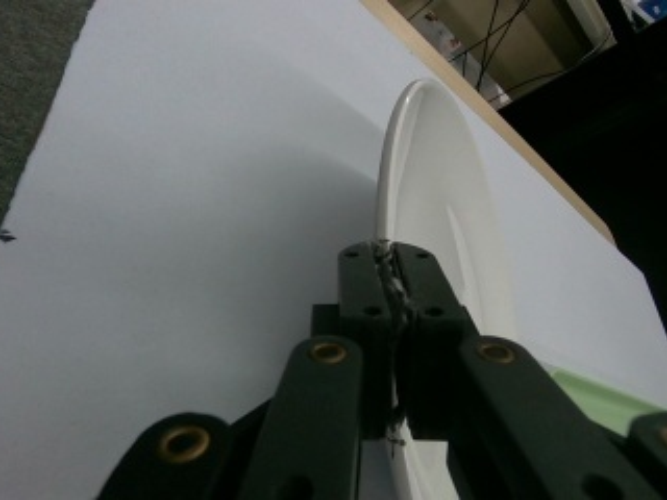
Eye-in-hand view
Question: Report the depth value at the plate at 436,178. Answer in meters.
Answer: approx. 0.256 meters

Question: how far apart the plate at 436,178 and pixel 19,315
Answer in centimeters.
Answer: approx. 20.6 centimeters

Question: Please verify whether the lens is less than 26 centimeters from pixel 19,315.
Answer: yes

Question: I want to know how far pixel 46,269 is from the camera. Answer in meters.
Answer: approx. 0.119 meters

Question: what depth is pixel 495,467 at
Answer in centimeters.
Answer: approx. 6.2 centimeters

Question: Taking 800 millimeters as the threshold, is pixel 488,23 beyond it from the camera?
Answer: yes

